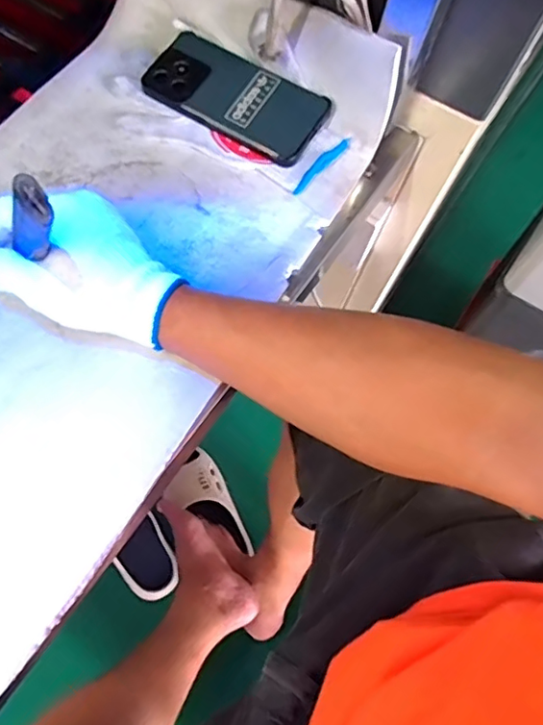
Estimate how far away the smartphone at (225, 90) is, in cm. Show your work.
Opposite edges: (160, 56), (314, 137)
Actual size across the line of sight ≈ 15.9 cm
Size in pixels = sqrt((314 - 160)^2 + (137 - 56)^2) = 174 px
Focal length ≈ 580 px
Depth = focal length * actual size / size in pixels = 580 * 15.9 / 174 = 53.0 cm
